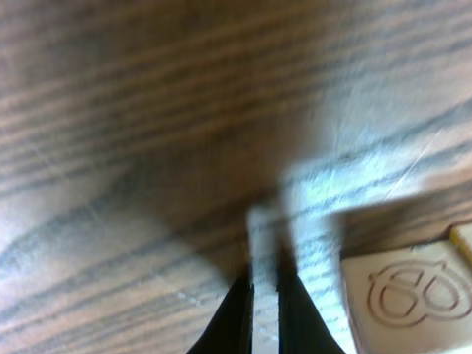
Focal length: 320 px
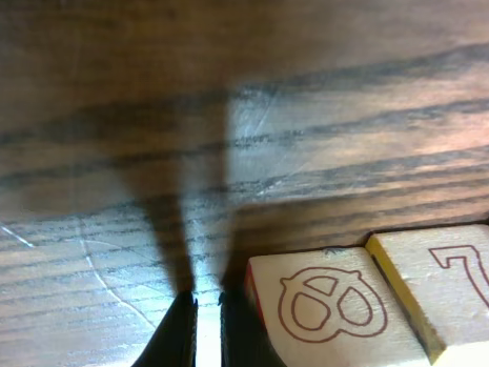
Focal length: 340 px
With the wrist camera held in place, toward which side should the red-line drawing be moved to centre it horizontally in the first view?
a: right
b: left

b: left

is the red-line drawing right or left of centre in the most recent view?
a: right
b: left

a: right

